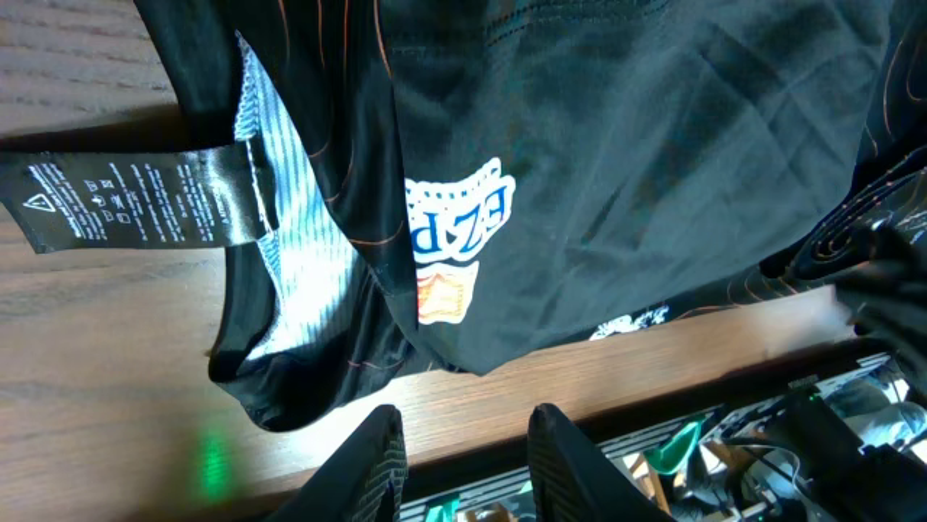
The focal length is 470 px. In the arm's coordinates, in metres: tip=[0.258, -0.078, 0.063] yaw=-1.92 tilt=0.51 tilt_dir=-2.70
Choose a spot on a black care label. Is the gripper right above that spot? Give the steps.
Black care label: at (138, 196)
Spot straight below the gripper: (373, 201)
Offset right in the image ≈ -0.056 m
Offset up in the image ≈ 0.021 m
Image right, in the arm's axes = (cos(yaw), sin(yaw)) = (cos(-1.92), sin(-1.92)) = (-0.342, -0.940)
Image up, in the arm's axes = (-sin(yaw), cos(yaw)) = (0.940, -0.342)
Move = offset right × image right + offset up × image up = -0.056 × (-0.342, -0.940) + 0.021 × (0.940, -0.342) = (0.039, 0.045) m
Target = tip + move = (0.258, -0.078) + (0.039, 0.045) = (0.297, -0.033) m
Length of the move = √(0.039² + 0.045²) = 0.060 m
Lined up (within 0.02 m)? 0.060 ≥ 0.02, so no
